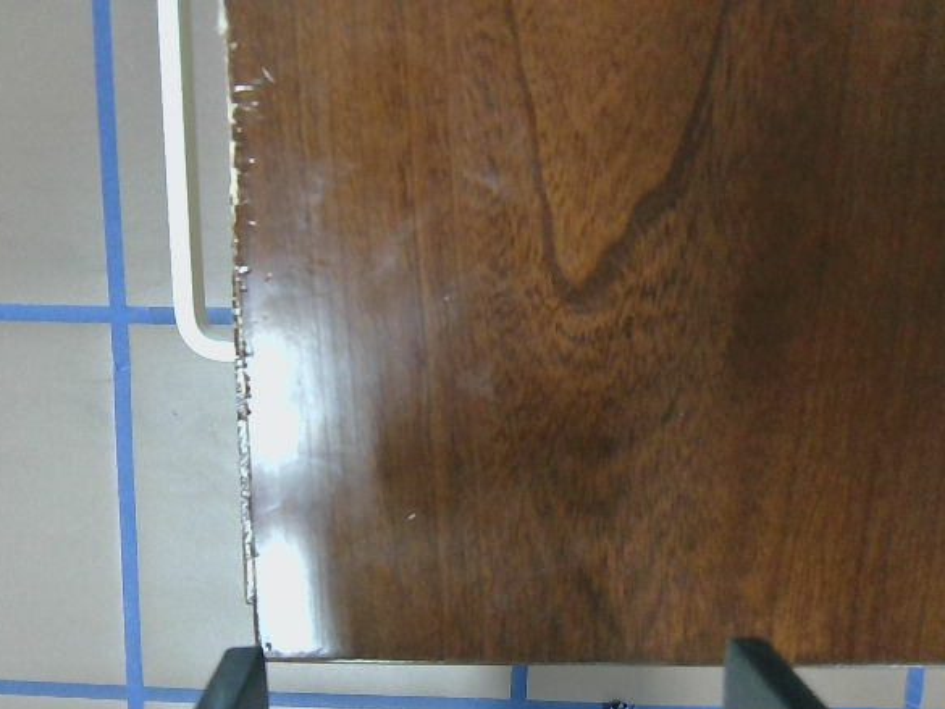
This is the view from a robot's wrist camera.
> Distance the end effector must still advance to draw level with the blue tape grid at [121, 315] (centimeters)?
Around 28.4 cm forward.
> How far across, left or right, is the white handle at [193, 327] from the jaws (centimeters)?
10.2 cm to the left.
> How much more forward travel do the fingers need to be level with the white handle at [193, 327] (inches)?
Something like 4.9 in.
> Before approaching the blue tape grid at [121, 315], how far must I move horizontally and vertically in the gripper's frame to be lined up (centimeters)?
It's 19.5 cm to the left and 6.9 cm up in the gripper's frame.
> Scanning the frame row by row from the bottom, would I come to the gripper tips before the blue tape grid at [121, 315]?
Yes.
